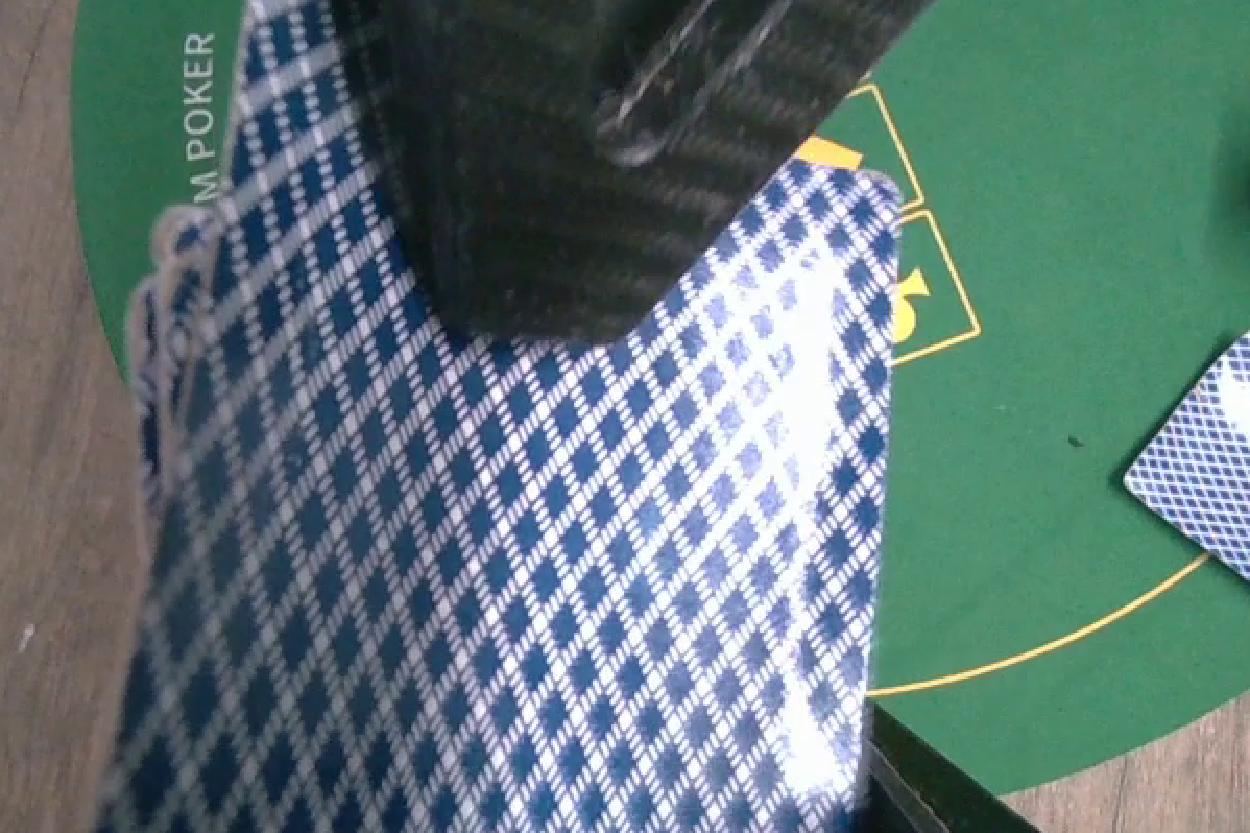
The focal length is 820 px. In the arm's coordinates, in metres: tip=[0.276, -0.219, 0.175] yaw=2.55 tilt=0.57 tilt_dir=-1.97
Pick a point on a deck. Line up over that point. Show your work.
Deck: at (543, 612)
Spot straight below the gripper: (595, 729)
Offset right in the picture ≈ 0.000 m
Offset up in the picture ≈ 0.017 m
Picture right, in the arm's axes = (cos(yaw), sin(yaw)) = (cos(2.55), sin(2.55)) = (-0.830, 0.558)
Picture up, in the arm's axes = (-sin(yaw), cos(yaw)) = (-0.558, -0.830)
Move = offset right · picture right + offset up · picture up = 0.000 · (-0.830, 0.558) + 0.017 · (-0.558, -0.830) = (-0.009, -0.014) m
New position = tip + move = (0.276, -0.219) + (-0.009, -0.014) = (0.267, -0.233) m
Length of the move = √((-0.009)² + (-0.014)²) = 0.017 m
Already lined up (within 0.02 m)? 0.017 < 0.02, so yes
